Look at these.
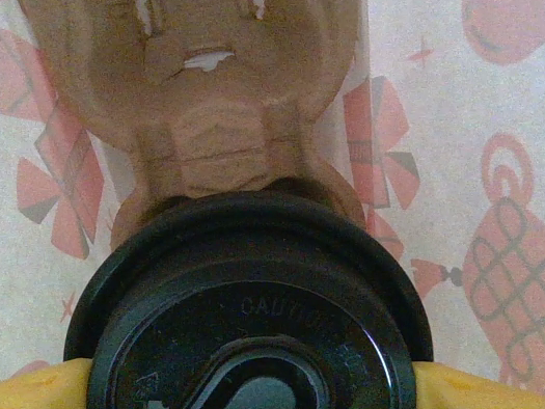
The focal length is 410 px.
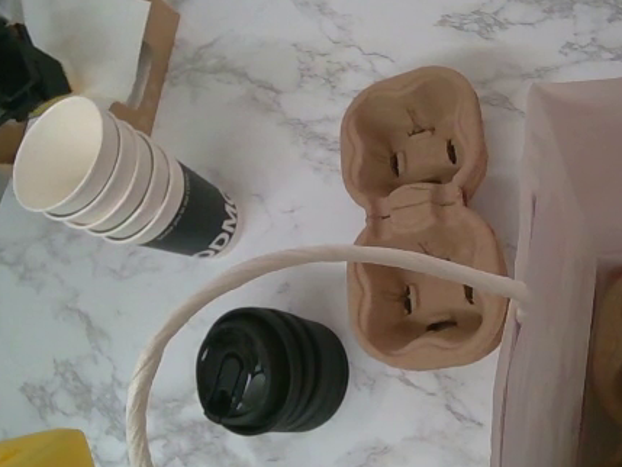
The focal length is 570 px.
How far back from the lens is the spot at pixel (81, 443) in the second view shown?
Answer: 9.6 centimeters
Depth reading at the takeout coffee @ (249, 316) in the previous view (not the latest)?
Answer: 7.8 centimeters
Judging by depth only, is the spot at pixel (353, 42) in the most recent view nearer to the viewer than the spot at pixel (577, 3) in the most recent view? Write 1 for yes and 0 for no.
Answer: 0
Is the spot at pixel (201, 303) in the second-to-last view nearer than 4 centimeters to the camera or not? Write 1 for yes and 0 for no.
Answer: 0
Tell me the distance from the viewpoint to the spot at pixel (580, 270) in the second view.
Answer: 27.3 centimeters
